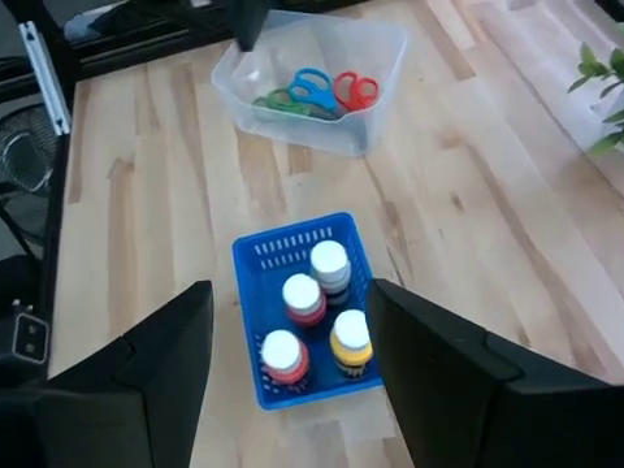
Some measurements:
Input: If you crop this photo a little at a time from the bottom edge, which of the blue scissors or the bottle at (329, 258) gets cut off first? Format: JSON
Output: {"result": "the bottle"}
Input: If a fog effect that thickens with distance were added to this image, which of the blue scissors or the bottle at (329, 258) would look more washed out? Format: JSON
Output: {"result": "the blue scissors"}
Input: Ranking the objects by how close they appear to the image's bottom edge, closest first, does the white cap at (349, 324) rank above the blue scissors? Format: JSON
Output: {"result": "yes"}
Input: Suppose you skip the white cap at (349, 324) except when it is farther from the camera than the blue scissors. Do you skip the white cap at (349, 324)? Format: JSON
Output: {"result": "yes"}
